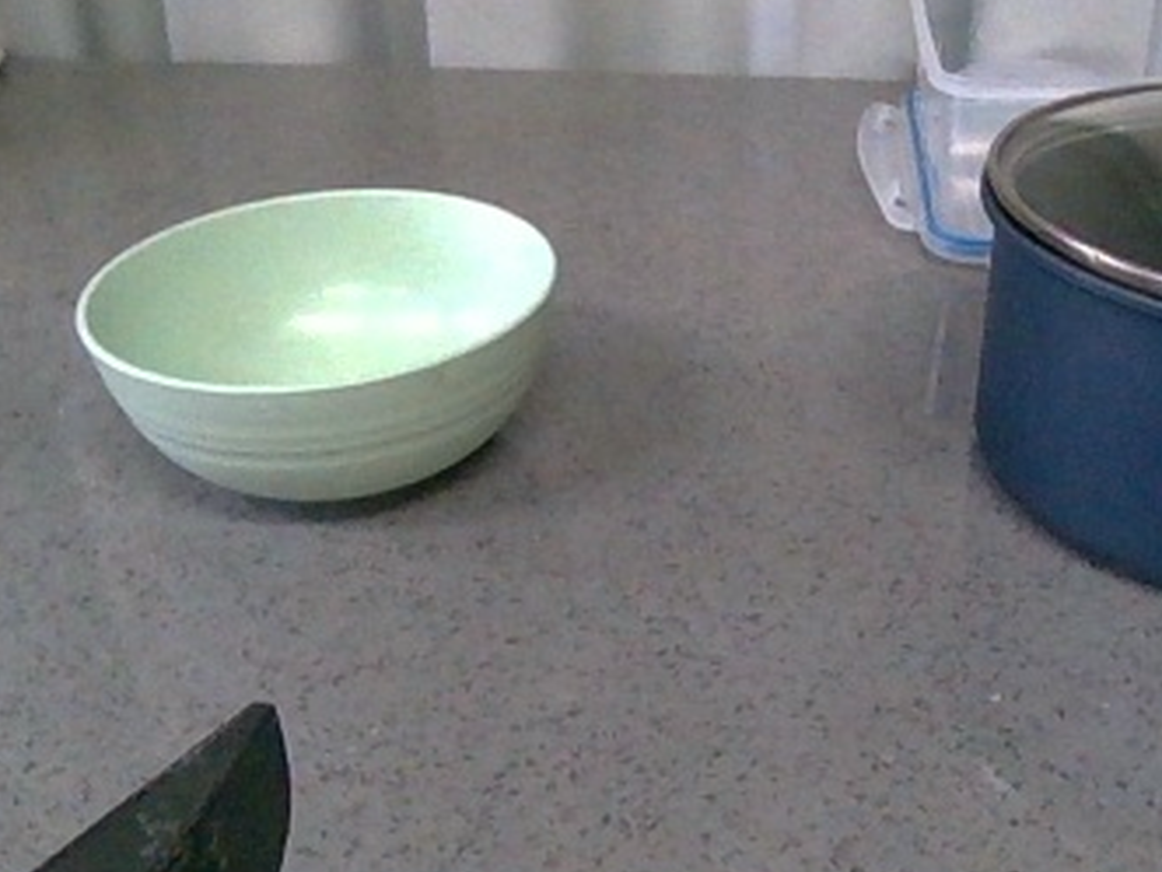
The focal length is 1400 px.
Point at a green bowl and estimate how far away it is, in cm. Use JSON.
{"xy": [316, 344], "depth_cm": 45.2}
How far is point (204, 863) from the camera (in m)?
0.085
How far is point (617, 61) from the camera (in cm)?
78.5
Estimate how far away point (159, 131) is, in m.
0.693
